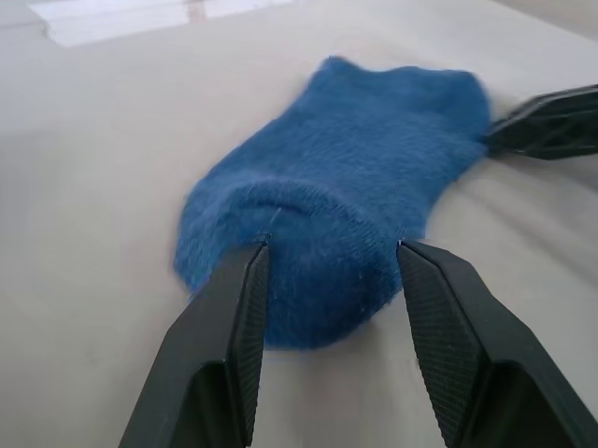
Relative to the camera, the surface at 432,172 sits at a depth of 16.3 cm.
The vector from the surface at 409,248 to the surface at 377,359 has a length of 3.1 cm.
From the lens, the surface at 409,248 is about 9.9 cm away.
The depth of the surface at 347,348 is 9.9 cm.
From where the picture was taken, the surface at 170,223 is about 11.8 cm away.
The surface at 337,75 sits 20.5 cm from the camera.
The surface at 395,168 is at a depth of 15.8 cm.
